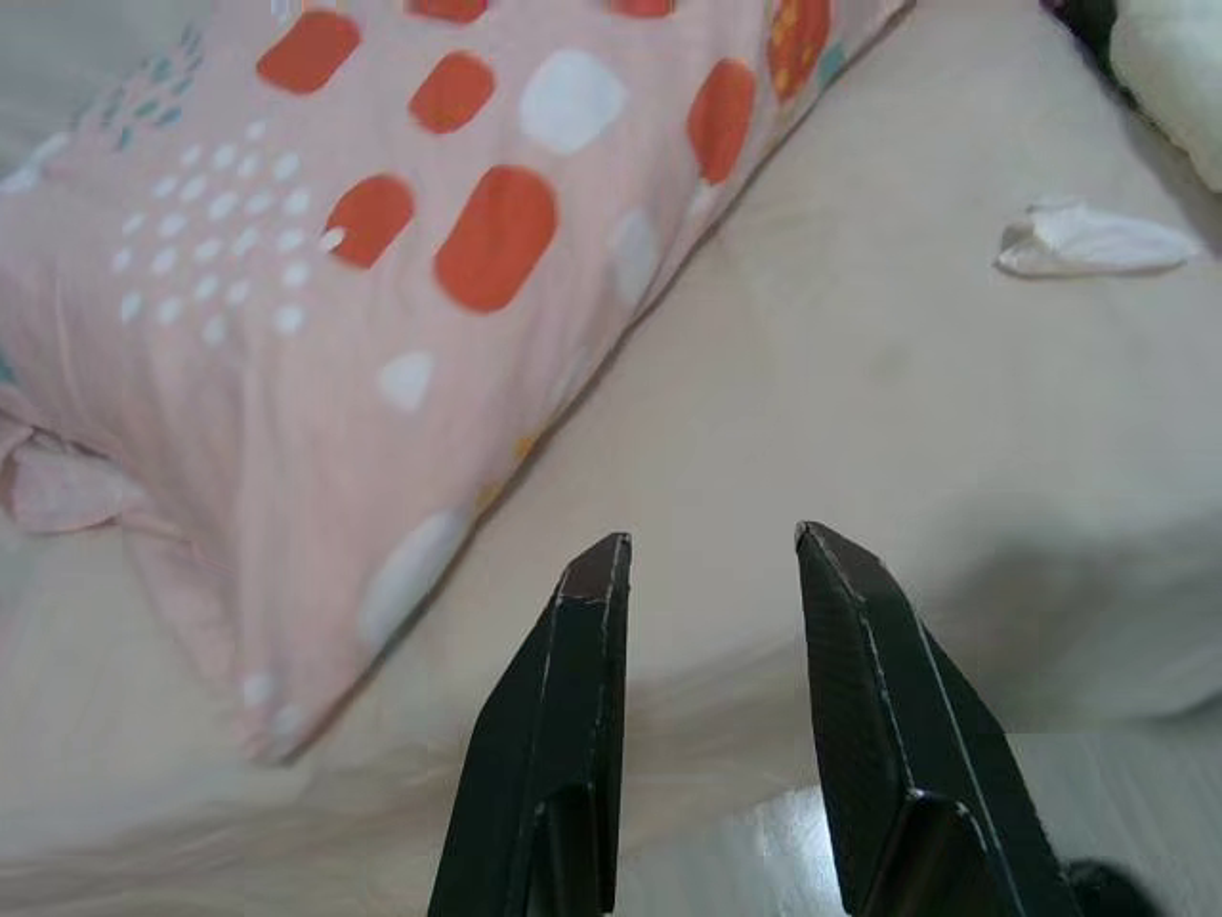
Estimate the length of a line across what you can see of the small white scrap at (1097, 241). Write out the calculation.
Physical size ≈ 3.4 cm
Opposite edges: (1097, 211), (1097, 274)
Size in pixels = 274 - 211 = 63 px
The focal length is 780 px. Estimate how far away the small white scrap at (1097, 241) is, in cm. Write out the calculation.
Depth = focal length × physical size / size in pixels = 780 × 3.4 / 63 = 42.1 cm
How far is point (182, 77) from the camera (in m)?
0.418
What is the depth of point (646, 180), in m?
0.379
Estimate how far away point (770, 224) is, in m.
0.466
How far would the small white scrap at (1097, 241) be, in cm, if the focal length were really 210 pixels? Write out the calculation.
Depth = focal length × physical size / size in pixels = 210 × 3.4 / 63 = 11.3 cm
